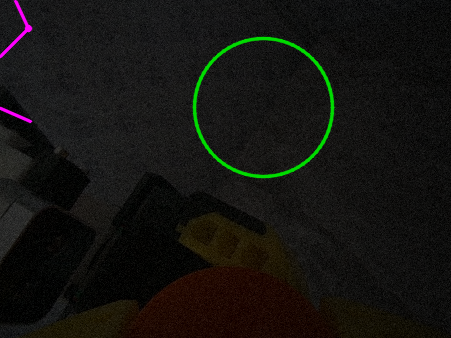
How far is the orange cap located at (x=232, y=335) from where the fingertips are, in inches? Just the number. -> 0.9
